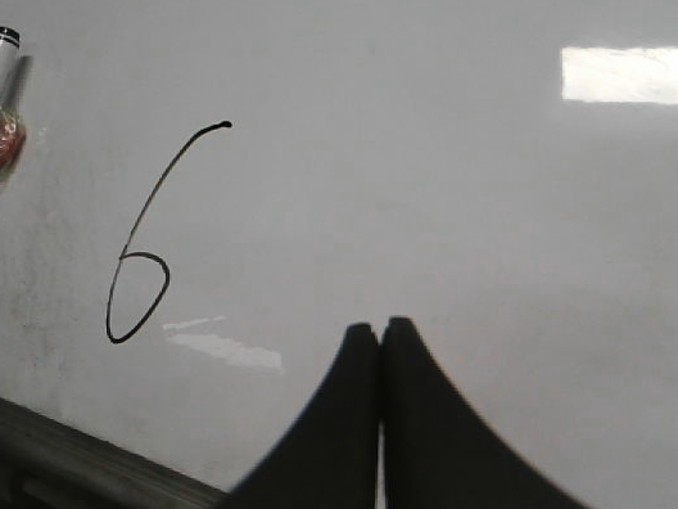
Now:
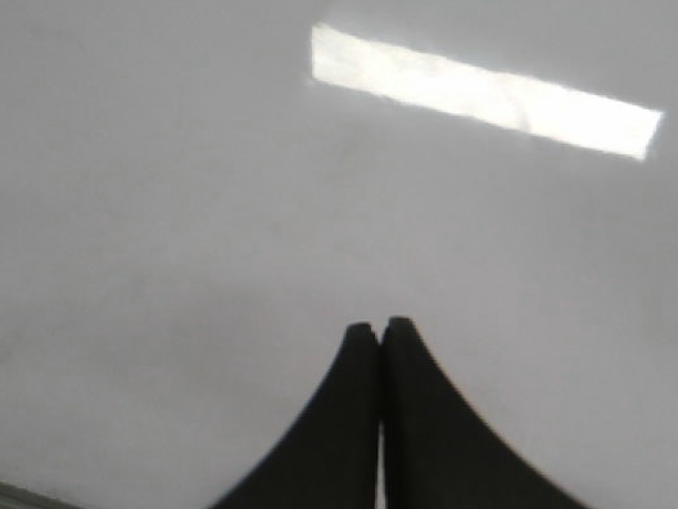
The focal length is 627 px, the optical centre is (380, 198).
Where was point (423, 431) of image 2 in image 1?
on the gripper
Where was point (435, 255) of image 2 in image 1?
out of view
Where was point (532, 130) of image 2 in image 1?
out of view
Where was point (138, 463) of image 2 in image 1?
out of view
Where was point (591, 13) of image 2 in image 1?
out of view
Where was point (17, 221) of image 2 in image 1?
hidden
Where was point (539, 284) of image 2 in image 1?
out of view
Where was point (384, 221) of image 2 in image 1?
out of view
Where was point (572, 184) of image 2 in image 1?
out of view
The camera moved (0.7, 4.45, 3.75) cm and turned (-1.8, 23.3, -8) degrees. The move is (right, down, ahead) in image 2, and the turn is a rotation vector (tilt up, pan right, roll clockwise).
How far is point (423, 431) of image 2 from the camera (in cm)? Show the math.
In image 1: it moves with the camera, so can't triangulate
Depth by eye ≈ 7.8 cm
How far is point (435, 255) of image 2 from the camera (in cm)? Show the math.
In image 1: out of view, so can't triangulate
Depth by eye ≈ 19.7 cm
